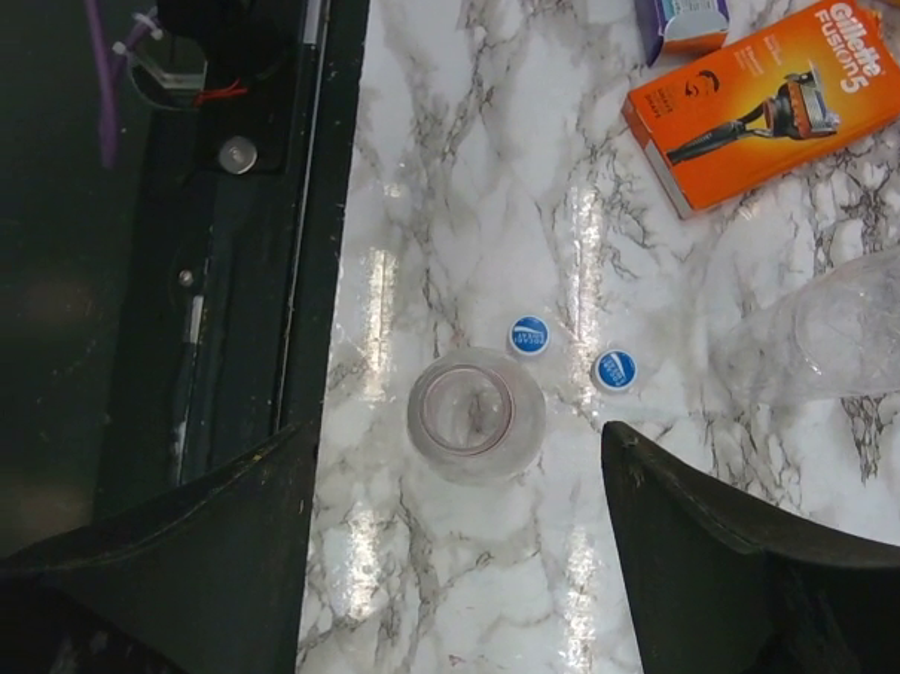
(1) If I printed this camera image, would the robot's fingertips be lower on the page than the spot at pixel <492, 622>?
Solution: No
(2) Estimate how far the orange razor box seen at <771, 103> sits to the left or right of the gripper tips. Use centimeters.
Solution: Right: 21cm
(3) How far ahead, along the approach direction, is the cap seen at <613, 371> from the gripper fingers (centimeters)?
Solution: 17cm
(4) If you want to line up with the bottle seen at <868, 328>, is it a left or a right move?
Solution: Right
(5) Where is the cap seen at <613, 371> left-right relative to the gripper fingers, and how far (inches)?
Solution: Right: 4in
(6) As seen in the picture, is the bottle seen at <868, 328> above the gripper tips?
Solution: Yes
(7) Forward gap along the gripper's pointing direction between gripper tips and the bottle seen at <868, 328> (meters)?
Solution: 0.09m
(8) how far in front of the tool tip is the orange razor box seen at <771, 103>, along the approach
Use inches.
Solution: 13in
